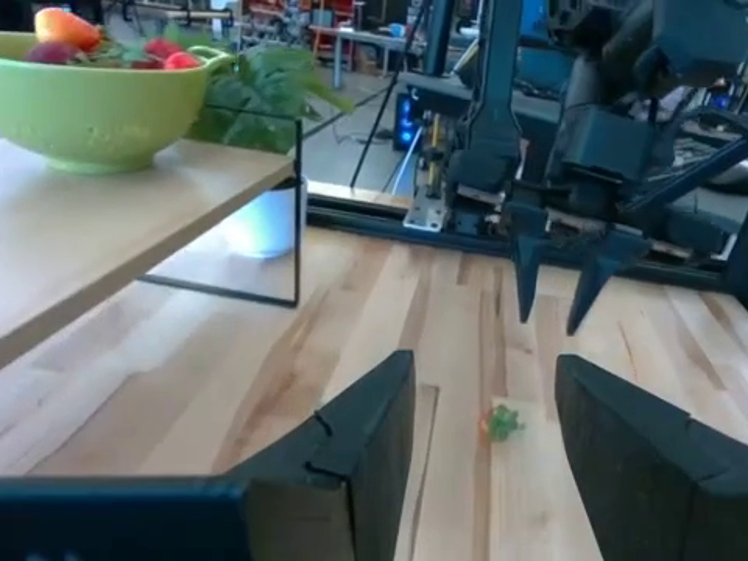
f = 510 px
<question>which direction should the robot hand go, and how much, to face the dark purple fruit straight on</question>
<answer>left by 0.26 m and up by 0.09 m</answer>
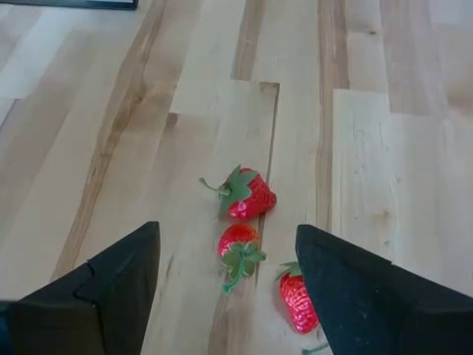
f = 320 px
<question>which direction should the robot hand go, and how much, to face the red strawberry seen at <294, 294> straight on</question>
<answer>right by 0.04 m and down by 0.06 m</answer>
